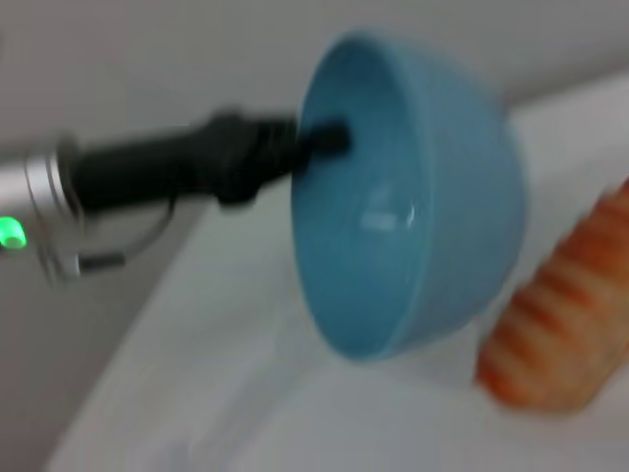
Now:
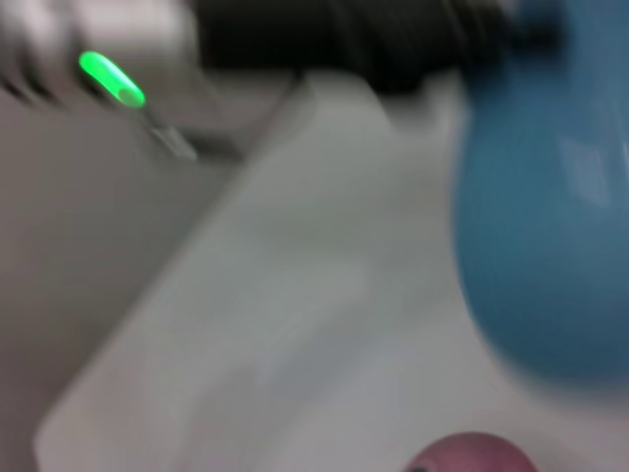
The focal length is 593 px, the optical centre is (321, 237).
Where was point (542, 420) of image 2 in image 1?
[390, 413]
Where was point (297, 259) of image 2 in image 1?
[191, 352]
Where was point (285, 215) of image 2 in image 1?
[176, 318]
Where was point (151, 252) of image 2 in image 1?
[63, 392]
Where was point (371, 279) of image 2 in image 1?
[253, 348]
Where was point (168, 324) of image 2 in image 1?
[86, 451]
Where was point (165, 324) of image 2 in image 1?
[83, 452]
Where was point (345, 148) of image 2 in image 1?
[218, 246]
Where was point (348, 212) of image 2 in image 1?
[227, 298]
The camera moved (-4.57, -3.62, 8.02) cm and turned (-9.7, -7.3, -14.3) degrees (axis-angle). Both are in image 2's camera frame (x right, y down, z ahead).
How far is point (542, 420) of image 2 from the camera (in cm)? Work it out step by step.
Same point in image 1: (390, 413)
Lens distortion: small
Without the rotation = (390, 413) rotated by (9.7, 7.3, 14.3) degrees = (431, 332)
Shift in x = 431 − 542 = -111 px
Pixels from centre = 431 − 321 = 110 px
Depth = (focal length × move right − pixels from centre × move ahead) ÷ shift = (593 × (-4.57) − 110 × 8.02) ÷ (-111) = (-2710.01 − 882.2) ÷ (-111) = -3592.21 ÷ (-111) = 32.4 cm
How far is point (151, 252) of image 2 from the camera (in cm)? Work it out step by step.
Same point in image 1: (63, 392)
Lens distortion: small
Without the rotation = (63, 392) rotated by (9.7, 7.3, 14.3) degrees = (136, 230)
Shift in y = 230 − 252 = -22 px
Pixels from centre = 230 − 237 = -7 px
Depth = (focal length × move down − pixels from centre × move ahead) ÷ shift = (593 × (-3.62) − (-7) × 8.02) ÷ (-22) = (-2146.66 − (-56.14)) ÷ (-22) = -2090.52 ÷ (-22) = 95.0 cm
